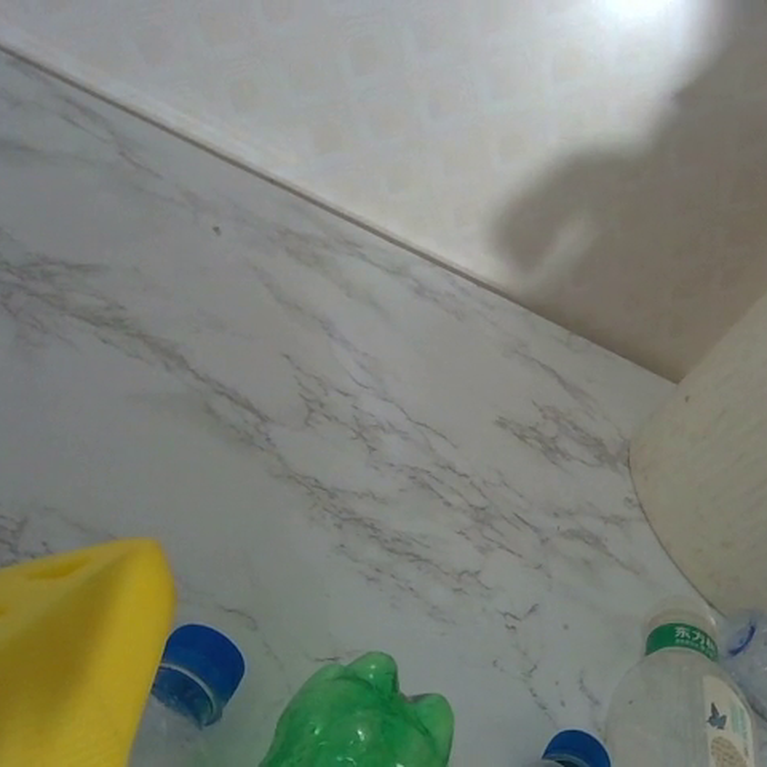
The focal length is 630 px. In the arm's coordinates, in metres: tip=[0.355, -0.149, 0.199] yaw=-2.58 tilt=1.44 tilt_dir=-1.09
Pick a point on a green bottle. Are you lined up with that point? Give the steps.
Green bottle: at (361, 723)
Spot straight below the gripper: below the picture
Error right in the picture ≈ 0.039 m
Error up in the picture ≈ 0.034 m
Picture right, in the arm's axes = (cos(yaw), sin(yaw)) = (cos(-2.58), sin(-2.58)) = (-0.846, -0.533)
Picture up, in the arm's axes = (-sin(yaw), cos(yaw)) = (0.533, -0.846)
Move = error right × picture right + error up × picture up = 0.039 × (-0.846, -0.533) + 0.034 × (0.533, -0.846) = (-0.015, -0.050) m
New position = tip + move = (0.355, -0.149) + (-0.015, -0.050) = (0.340, -0.199) m
Length of the move = √((-0.015)² + (-0.050)²) = 0.052 m
Lined up (within 0.02 m)? 0.052 ≥ 0.02, so no
